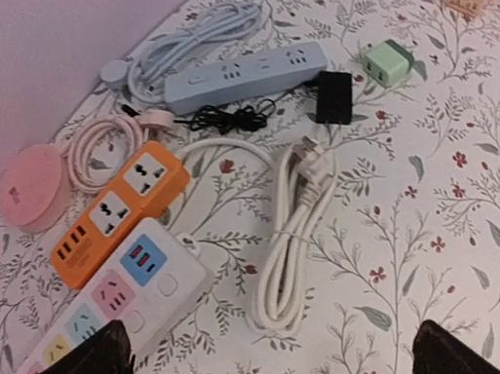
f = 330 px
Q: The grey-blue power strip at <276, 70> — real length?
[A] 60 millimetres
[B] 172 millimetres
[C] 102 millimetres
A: B
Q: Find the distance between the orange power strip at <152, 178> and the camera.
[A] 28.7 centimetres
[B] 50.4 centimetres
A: A
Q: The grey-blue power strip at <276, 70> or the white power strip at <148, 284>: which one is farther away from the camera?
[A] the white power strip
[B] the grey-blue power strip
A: B
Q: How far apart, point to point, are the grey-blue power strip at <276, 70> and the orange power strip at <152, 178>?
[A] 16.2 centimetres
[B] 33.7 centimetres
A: A
